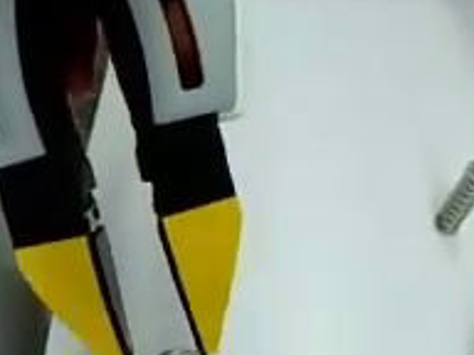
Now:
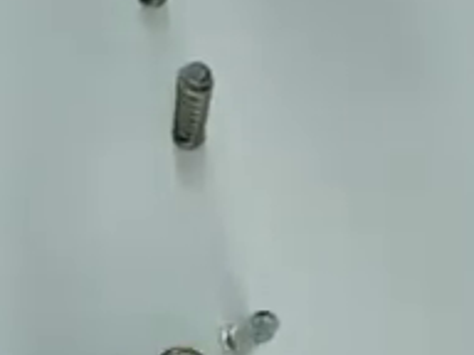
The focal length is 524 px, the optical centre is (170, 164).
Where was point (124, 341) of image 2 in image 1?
out of view
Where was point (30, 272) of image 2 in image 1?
out of view
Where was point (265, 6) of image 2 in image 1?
out of view
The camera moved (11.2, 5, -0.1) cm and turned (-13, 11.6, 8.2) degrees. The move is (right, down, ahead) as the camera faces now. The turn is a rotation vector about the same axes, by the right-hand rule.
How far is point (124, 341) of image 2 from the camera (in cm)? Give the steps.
In image 1: out of view, so can't triangulate
Estimated depth ≈ 22.3 cm
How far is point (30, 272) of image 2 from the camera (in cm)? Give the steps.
In image 1: out of view, so can't triangulate
Estimated depth ≈ 23.4 cm
